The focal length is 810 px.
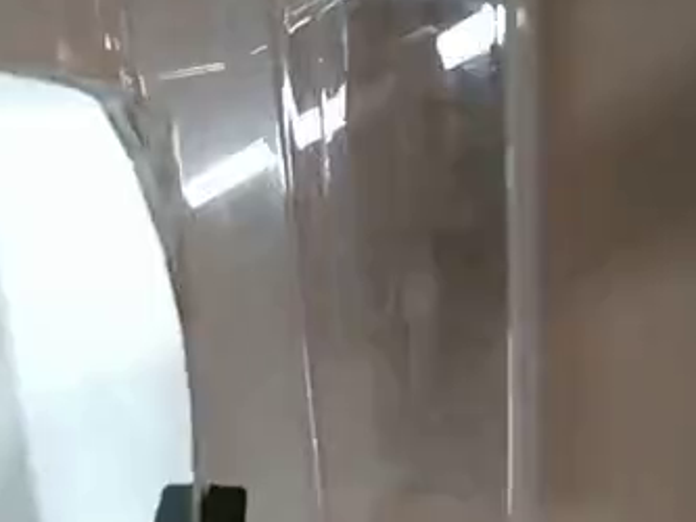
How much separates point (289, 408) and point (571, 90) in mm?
168

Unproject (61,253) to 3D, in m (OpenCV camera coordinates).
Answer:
(-0.063, -0.002, 0.172)

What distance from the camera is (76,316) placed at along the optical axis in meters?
0.17

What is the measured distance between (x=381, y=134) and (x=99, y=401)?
0.16 meters

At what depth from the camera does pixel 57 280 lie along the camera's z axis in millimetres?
173

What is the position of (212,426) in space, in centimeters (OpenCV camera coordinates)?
(-5.9, 7.2, 34.6)

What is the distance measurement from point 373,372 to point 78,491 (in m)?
0.17

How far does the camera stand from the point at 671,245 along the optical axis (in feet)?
0.95

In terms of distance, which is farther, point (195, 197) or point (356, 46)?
point (195, 197)

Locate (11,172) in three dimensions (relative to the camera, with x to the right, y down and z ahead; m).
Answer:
(-0.072, -0.019, 0.168)

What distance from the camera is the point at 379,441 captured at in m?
0.34

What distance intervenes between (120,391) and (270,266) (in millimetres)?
158

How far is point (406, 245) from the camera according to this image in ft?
1.03

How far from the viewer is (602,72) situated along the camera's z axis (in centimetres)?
28.0

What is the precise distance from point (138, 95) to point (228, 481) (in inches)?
6.70

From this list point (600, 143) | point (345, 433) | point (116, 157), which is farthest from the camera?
point (345, 433)

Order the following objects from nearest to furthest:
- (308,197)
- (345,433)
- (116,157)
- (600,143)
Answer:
(116,157) < (600,143) < (308,197) < (345,433)

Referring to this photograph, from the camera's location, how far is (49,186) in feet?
0.55

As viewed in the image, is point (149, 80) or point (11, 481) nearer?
point (11, 481)

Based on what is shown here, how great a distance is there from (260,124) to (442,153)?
0.235 feet

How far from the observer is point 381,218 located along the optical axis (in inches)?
12.35

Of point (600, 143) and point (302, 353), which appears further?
point (302, 353)

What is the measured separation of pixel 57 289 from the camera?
0.570 ft
